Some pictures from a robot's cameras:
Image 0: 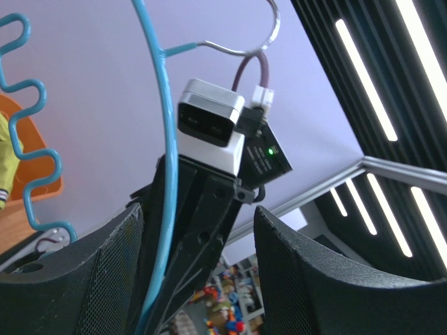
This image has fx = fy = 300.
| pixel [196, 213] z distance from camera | 21.1cm |
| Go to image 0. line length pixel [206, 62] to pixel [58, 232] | 68.2cm |
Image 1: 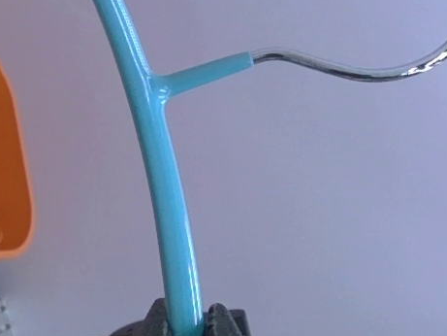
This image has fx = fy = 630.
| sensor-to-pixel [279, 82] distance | 87.8cm |
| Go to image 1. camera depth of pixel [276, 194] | 88.0cm |
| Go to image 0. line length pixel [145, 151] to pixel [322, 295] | 85.3cm |
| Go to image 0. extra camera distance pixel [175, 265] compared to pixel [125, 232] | 8.6cm |
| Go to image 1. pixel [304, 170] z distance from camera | 87.3cm |
